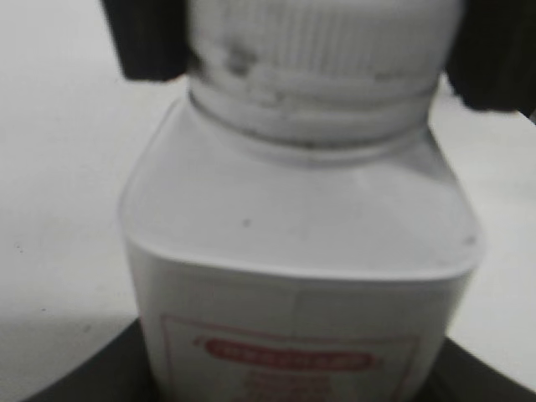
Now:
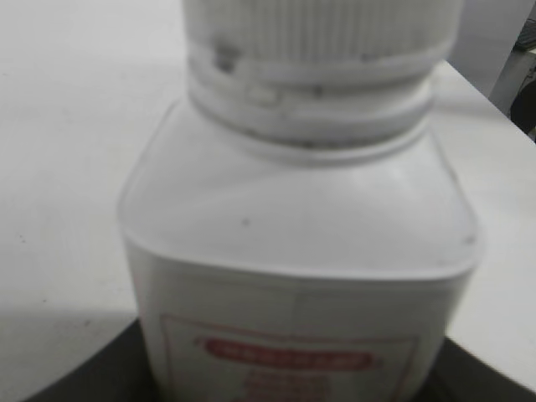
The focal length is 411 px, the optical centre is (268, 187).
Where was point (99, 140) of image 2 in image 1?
[94, 146]
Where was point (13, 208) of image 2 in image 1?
[10, 218]
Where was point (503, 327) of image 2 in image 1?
[508, 313]
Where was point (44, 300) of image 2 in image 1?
[43, 307]
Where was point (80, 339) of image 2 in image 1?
[80, 345]
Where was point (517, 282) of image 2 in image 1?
[520, 268]
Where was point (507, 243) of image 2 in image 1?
[509, 228]
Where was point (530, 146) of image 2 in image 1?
[530, 132]
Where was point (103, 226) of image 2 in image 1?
[100, 231]
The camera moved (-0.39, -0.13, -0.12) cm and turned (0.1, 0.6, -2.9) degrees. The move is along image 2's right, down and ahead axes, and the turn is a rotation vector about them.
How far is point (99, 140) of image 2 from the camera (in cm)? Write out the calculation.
In image 1: (94, 146)
Lens distortion: small
With the camera's turn undone = (94, 146) rotated by (-0.1, -0.6, 2.9) degrees = (91, 138)
Shift in x = 91 - 99 = -8 px, too small to triangulate
Depth by eye ≈ 23.5 cm
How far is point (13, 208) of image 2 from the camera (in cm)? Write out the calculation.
In image 1: (10, 218)
Lens distortion: small
With the camera's turn undone = (10, 218) rotated by (-0.1, -0.6, 2.9) degrees = (3, 206)
Shift in x = 3 - 13 = -10 px
Pixels from centre = 3 - 268 = -265 px
Depth = (focal length · move right - pixels from centre · move ahead) / shift = (411 · (-0.39) - (-265) · (-0.12)) / (-10) = (-160.29 - 31.8) / (-10) = -192.09 / (-10) = 19.2 cm
